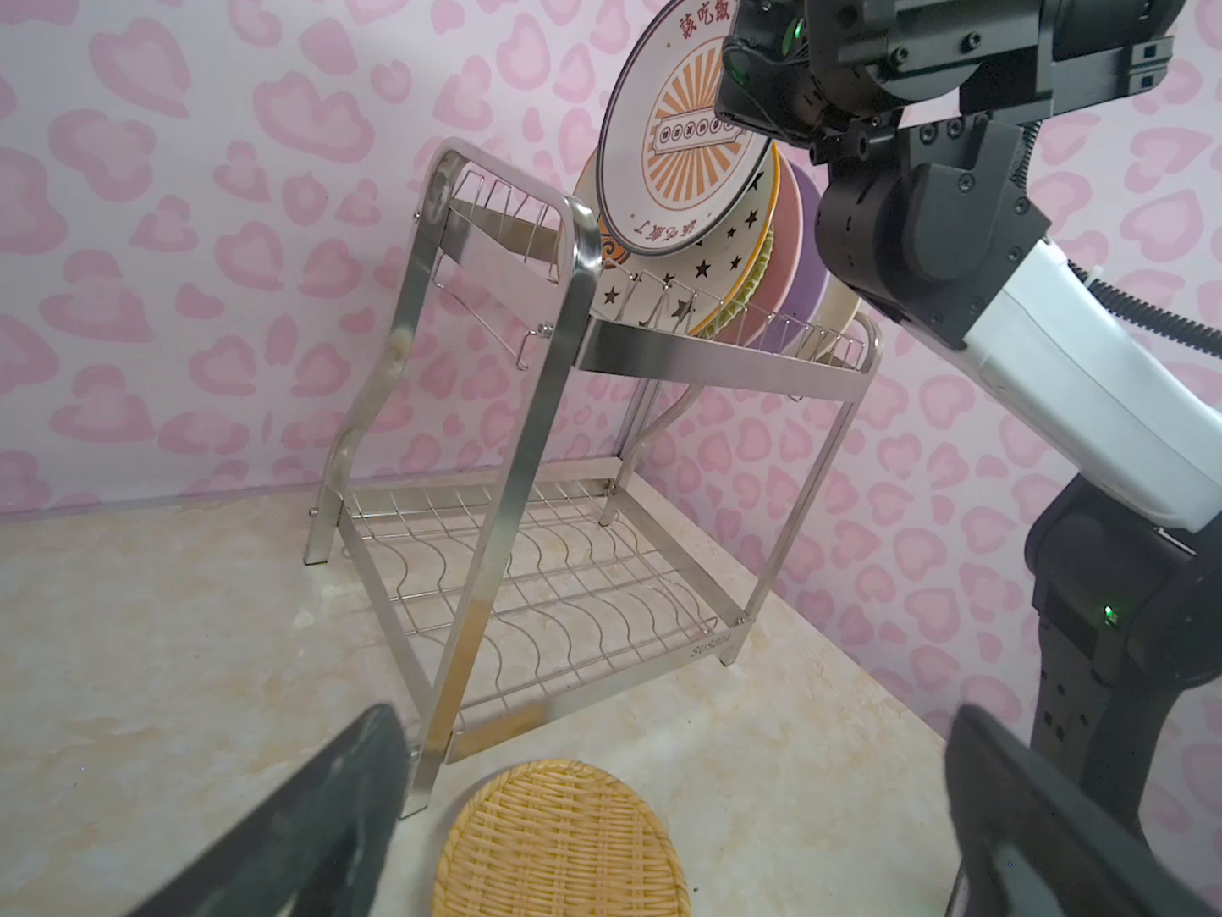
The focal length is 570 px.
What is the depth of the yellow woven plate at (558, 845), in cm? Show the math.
Real span ≈ 16.4 cm
Opposite edges: (447, 840), (668, 840)
Span in the image = 668 - 447 = 221 px
Depth = focal length × real span / span in the image = 570 × 16.4 / 221 = 42.3 cm
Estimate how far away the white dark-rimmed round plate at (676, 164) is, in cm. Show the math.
Real span ≈ 18.9 cm
Opposite edges: (659, 13), (694, 241)
Span in the image = √((694 - 659)² + (241 - 13)²) = 231 px
Depth = focal length × real span / span in the image = 570 × 18.9 / 231 = 46.6 cm
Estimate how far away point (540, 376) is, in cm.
31.0
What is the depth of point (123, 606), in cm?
44.9
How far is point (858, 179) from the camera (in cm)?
24.3
